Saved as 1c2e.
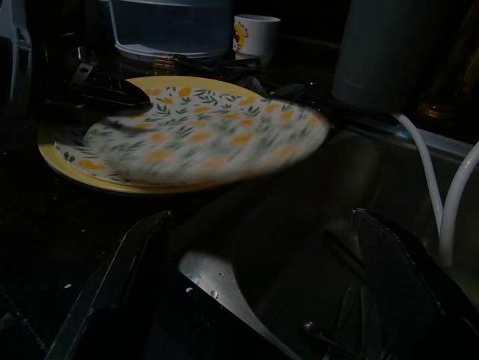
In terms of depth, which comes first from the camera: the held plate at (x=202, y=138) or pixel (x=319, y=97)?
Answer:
Should be the held plate at (x=202, y=138).
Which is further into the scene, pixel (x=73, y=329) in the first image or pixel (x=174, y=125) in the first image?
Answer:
The farther one is pixel (x=174, y=125) in the first image.
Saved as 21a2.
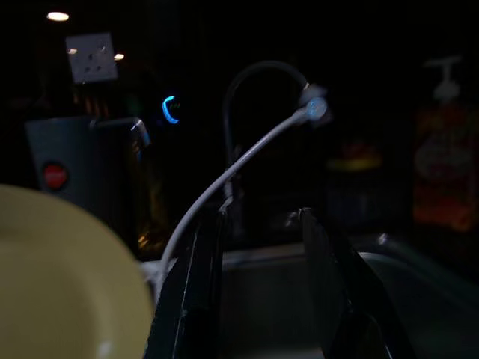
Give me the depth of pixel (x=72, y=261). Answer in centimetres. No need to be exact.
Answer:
21 cm or so.
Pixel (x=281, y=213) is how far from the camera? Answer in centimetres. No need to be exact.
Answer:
Roughly 60 cm.
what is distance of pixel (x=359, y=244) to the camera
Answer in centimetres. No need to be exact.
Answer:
Maybe 53 cm.
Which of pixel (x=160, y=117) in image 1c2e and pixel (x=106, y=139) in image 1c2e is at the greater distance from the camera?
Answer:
Pixel (x=160, y=117) in image 1c2e is further.
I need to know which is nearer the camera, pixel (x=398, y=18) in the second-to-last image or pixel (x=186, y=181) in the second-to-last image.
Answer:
I'd say pixel (x=186, y=181) in the second-to-last image.
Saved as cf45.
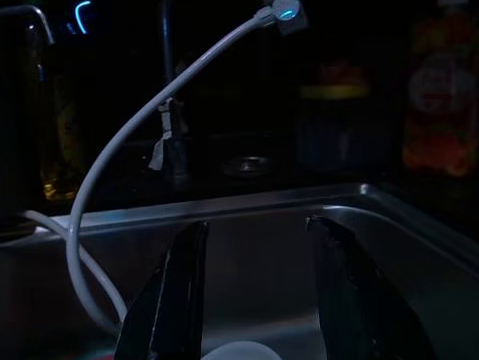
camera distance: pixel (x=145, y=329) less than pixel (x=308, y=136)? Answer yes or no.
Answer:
Yes.
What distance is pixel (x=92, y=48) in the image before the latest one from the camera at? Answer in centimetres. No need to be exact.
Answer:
Maybe 54 cm.
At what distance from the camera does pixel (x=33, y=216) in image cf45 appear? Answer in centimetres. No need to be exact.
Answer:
50 cm or so.
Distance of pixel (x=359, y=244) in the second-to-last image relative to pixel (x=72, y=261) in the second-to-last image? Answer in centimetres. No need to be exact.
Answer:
approx 46 cm
